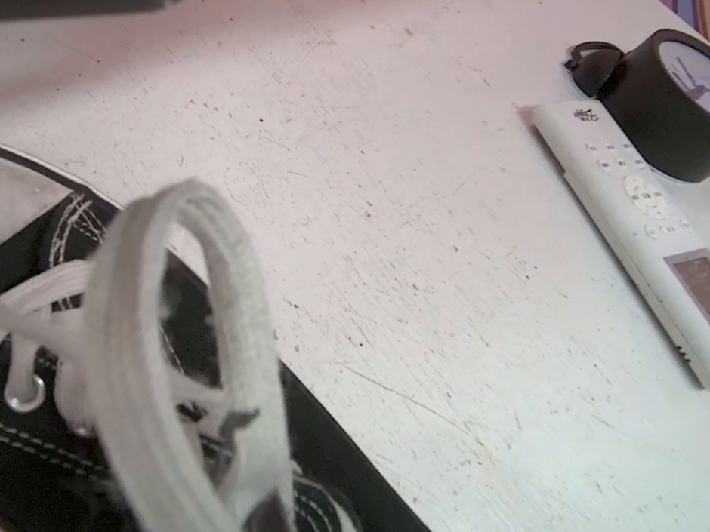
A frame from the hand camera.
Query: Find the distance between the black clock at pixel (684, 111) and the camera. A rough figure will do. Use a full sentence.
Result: In camera coordinates, the black clock at pixel (684, 111) has a depth of 13 inches.
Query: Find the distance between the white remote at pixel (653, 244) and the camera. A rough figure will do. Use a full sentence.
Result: From the viewpoint of this photo, the white remote at pixel (653, 244) is 11 inches away.
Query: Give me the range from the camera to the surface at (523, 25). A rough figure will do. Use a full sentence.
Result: The distance from the camera to the surface at (523, 25) is 15 inches.
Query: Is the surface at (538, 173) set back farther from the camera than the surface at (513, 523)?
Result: Yes.
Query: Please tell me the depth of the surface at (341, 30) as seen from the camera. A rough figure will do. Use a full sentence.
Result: The distance between the camera and the surface at (341, 30) comes out to 11 inches.
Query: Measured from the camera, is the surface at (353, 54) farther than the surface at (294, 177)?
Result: Yes.
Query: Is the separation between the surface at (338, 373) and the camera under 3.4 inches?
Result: No.
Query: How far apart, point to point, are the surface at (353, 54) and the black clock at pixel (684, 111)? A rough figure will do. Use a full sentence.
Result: A straight line from the surface at (353, 54) to the black clock at pixel (684, 111) would be 8 inches long.
